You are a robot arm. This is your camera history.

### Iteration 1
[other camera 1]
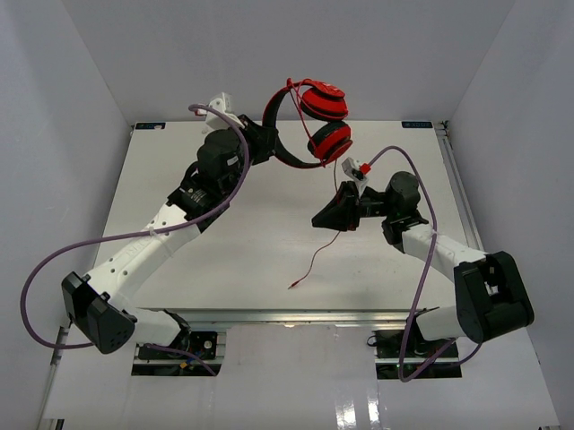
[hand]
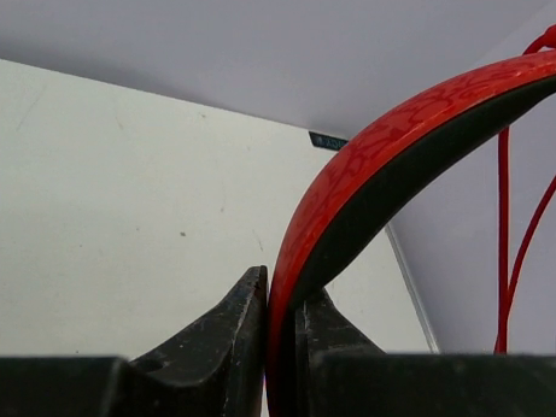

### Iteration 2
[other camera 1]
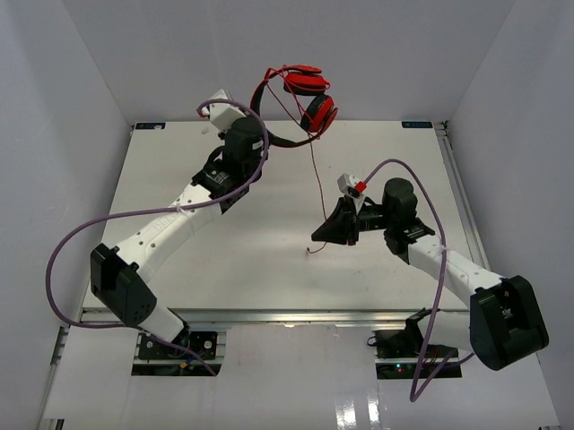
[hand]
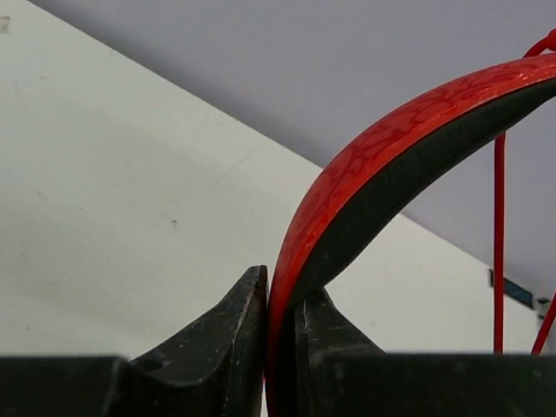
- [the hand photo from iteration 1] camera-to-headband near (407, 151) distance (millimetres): 101
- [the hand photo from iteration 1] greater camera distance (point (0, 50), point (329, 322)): point (0, 50)
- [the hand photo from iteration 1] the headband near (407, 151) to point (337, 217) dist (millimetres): 21
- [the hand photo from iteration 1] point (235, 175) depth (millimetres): 682
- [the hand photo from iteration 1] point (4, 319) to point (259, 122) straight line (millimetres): 468
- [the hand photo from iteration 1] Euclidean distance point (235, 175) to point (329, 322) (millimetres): 596
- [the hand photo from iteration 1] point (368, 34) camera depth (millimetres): 675
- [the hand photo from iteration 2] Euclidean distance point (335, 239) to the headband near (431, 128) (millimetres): 32
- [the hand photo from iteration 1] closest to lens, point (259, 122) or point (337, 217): point (337, 217)
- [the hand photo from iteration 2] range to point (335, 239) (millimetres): 107
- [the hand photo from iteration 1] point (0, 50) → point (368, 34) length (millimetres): 465
